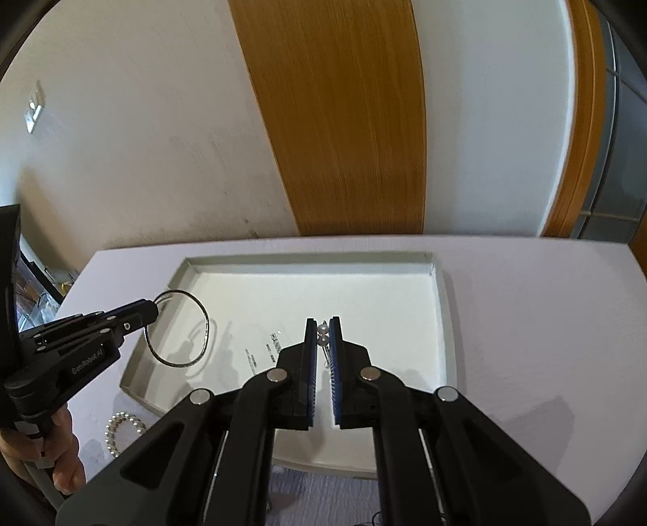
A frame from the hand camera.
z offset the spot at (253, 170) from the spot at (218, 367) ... 80 mm
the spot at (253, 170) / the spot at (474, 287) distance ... 296 mm
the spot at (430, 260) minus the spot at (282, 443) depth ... 72 mm
